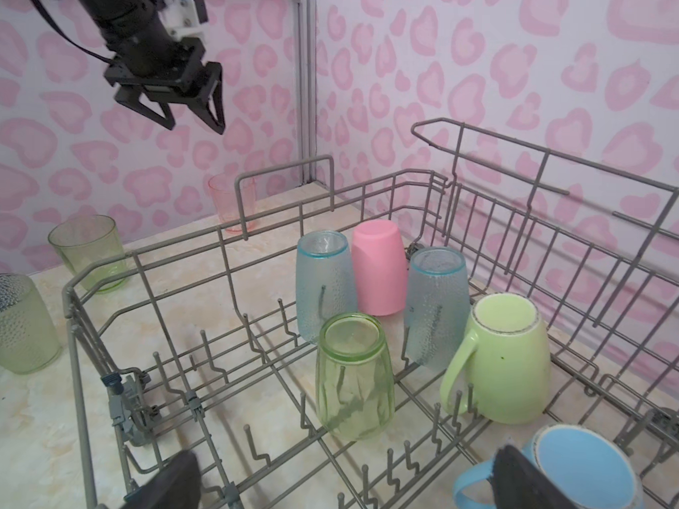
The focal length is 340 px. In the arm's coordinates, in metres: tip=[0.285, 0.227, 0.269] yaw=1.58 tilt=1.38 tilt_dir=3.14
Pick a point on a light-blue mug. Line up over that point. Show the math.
Light-blue mug: pixel (584, 465)
Spot straight below the gripper: below the image
Offset right in the image ≈ 0.156 m
Offset up in the image ≈ 0.053 m
Image right, in the arm's axes = (cos(yaw), sin(yaw)) = (cos(1.58), sin(1.58)) = (-0.009, 1.000)
Image up, in the arm's axes = (-sin(yaw), cos(yaw)) = (-1.000, -0.009)
Move = offset right × image right + offset up × image up = 0.156 × (-0.009, 1.000) + 0.053 × (-1.000, -0.009) = (-0.054, 0.156) m
Target = tip + move = (0.285, 0.227) + (-0.054, 0.156) = (0.231, 0.383) m
Length of the move = √((-0.054)² + 0.156²) = 0.165 m
Lined up before moving (within 0.02 m)? 0.165 ≥ 0.02, so no
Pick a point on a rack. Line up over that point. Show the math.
Rack: pixel (147, 410)
Spot straight below the gripper: below the image
Offset right in the image ≈ -0.192 m
Offset up in the image ≈ 0.155 m
Image right, in the arm's axes = (cos(yaw), sin(yaw)) = (cos(1.58), sin(1.58)) = (-0.009, 1.000)
Image up, in the arm's axes = (-sin(yaw), cos(yaw)) = (-1.000, -0.009)
Move = offset right × image right + offset up × image up = -0.192 × (-0.009, 1.000) + 0.155 × (-1.000, -0.009) = (-0.153, -0.193) m
Target = tip + move = (0.285, 0.227) + (-0.153, -0.193) = (0.132, 0.034) m
Length of the move = √((-0.153)² + (-0.193)²) = 0.246 m
Lined up before moving (within 0.02 m)? 0.246 ≥ 0.02, so no
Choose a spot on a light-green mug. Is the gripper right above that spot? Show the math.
Light-green mug: pixel (501, 354)
Spot straight below the gripper: below the image
Offset right in the image ≈ 0.147 m
Offset up in the image ≈ 0.151 m
Image right, in the arm's axes = (cos(yaw), sin(yaw)) = (cos(1.58), sin(1.58)) = (-0.009, 1.000)
Image up, in the arm's axes = (-sin(yaw), cos(yaw)) = (-1.000, -0.009)
Move = offset right × image right + offset up × image up = 0.147 × (-0.009, 1.000) + 0.151 × (-1.000, -0.009) = (-0.152, 0.146) m
Target = tip + move = (0.285, 0.227) + (-0.152, 0.146) = (0.133, 0.373) m
Length of the move = √((-0.152)² + 0.146²) = 0.211 m
Lined up (within 0.02 m)? 0.211 ≥ 0.02, so no
